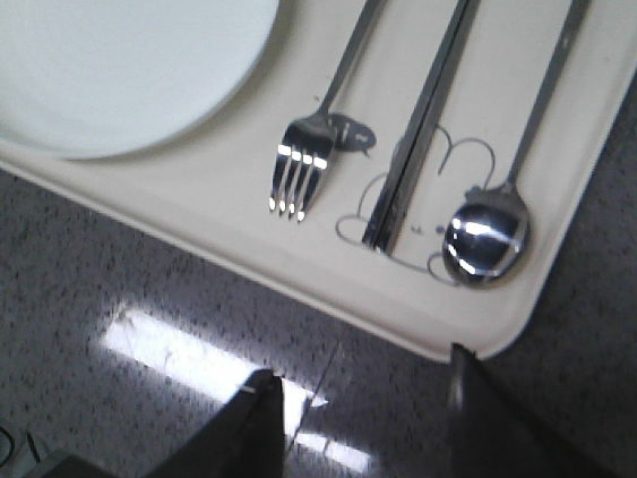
- Estimate how much forward motion is left before the fingertips come level with the spoon. No need to be exact. Say it as you would aloud.
- five inches
- How deep is the fork handle relative to the fingertips, in the gripper's pointing direction? No need to be exact. Say it as you would aloud.
- eight inches
- Check whether the white plate at (106,75) sits less than 20 inches away from the jaw tips.
- yes
- What direction, left or right, puts the gripper in line with the spoon?
- right
- In the image seen by the wrist camera, must the arm shift upward or downward to aim at the fork handle?
- up
